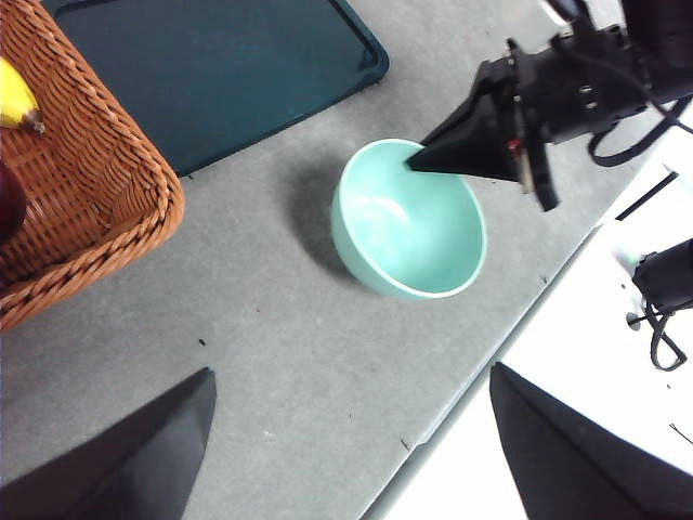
How should the TCP move, along its own three axes, to reach the yellow banana at (20,113)?
(a) 193 millimeters left, 51 millimeters up, 189 millimeters forward
(b) 193 millimeters right, 51 millimeters down, 189 millimeters forward
(c) 193 millimeters right, 51 millimeters up, 189 millimeters forward
(d) 193 millimeters left, 51 millimeters down, 189 millimeters forward
Answer: a
How should the TCP move, along its own three axes, to reach the brown wicker basket at (104,194)?
(a) 157 millimeters right, 2 millimeters up, 198 millimeters forward
(b) 157 millimeters left, 2 millimeters up, 198 millimeters forward
Answer: b
